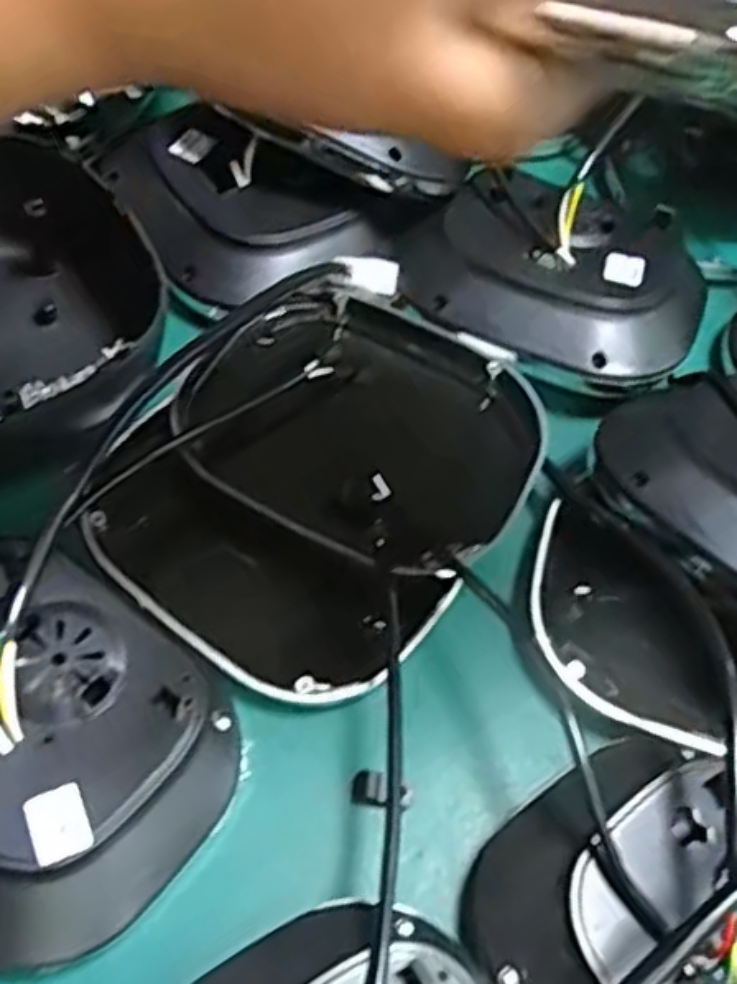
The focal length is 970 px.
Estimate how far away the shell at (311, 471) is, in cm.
38.5
